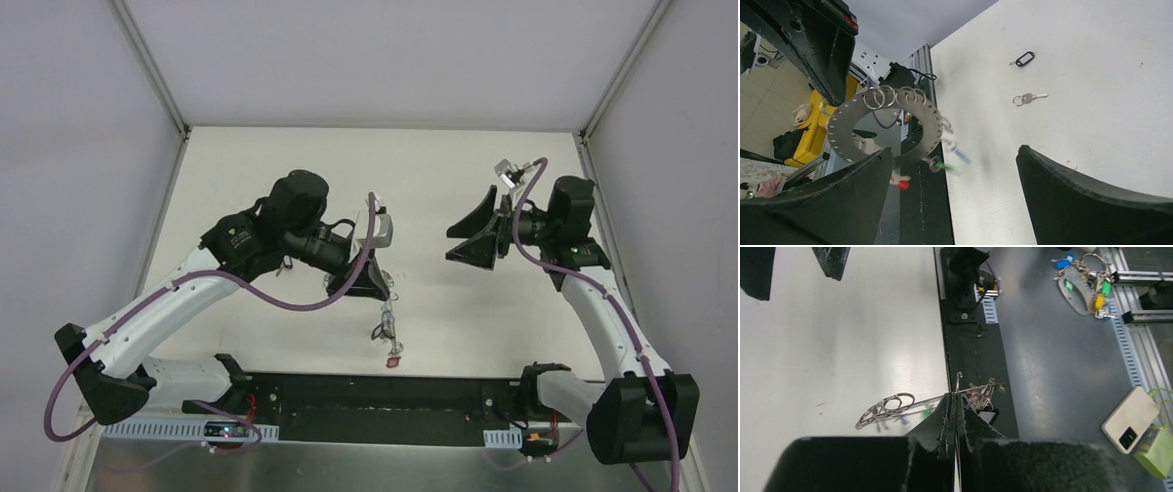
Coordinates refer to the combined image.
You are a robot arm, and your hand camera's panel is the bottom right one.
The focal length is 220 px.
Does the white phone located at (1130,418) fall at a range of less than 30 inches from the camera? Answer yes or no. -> Yes
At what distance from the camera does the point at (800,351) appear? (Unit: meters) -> The depth is 0.406 meters.
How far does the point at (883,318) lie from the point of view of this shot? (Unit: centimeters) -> Roughly 45.6 centimeters.
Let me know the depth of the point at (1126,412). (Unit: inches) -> 20.2 inches, roughly.
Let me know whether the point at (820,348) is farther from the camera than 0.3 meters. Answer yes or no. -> Yes
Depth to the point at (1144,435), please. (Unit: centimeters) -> The depth is 51.2 centimeters.
